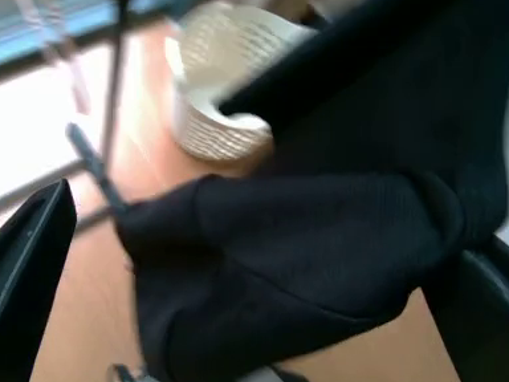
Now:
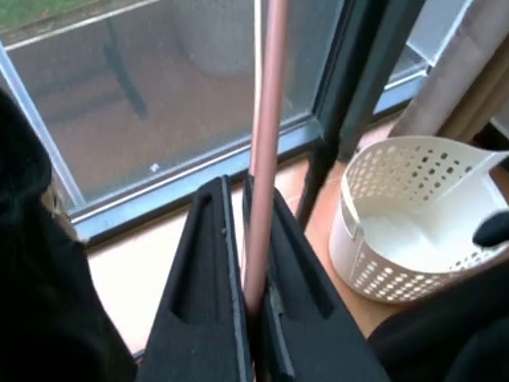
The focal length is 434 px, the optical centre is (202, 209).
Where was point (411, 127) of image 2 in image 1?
[245, 1]
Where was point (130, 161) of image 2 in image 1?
out of view
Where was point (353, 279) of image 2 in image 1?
[186, 141]
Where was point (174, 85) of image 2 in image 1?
out of view
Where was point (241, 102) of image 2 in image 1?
out of view
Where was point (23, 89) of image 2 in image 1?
out of view
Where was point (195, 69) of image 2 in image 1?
out of view
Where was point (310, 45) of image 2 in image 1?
out of view
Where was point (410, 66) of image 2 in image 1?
out of view
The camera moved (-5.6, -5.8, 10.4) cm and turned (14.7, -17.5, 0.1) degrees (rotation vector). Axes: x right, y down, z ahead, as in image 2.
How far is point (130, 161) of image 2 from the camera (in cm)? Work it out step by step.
Match in image 1: out of view, so can't triangulate
Estimated depth ~ 123.5 cm
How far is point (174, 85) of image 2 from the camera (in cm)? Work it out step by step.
Match in image 1: out of view, so can't triangulate
Estimated depth ~ 109.1 cm
